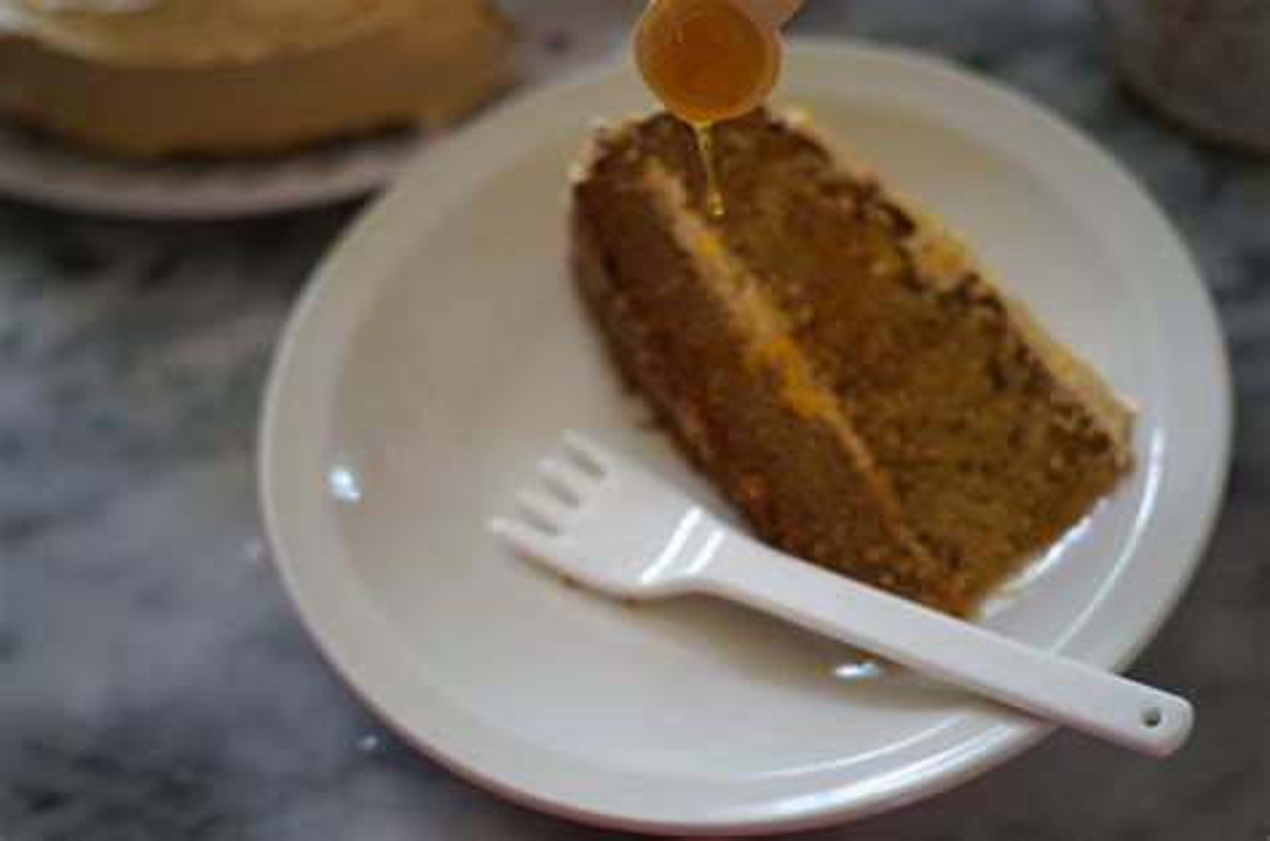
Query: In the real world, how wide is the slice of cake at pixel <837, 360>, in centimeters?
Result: 6.6 centimeters.
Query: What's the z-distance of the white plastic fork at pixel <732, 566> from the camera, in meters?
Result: 0.430 meters.
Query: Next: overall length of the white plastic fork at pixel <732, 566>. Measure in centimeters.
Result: 12.8 centimeters.
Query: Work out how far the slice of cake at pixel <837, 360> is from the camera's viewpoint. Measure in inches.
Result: 18.0 inches.
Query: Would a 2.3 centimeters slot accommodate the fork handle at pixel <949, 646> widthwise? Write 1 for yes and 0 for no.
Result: 1
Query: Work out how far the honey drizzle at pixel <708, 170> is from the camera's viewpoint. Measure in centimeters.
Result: 42.7 centimeters.
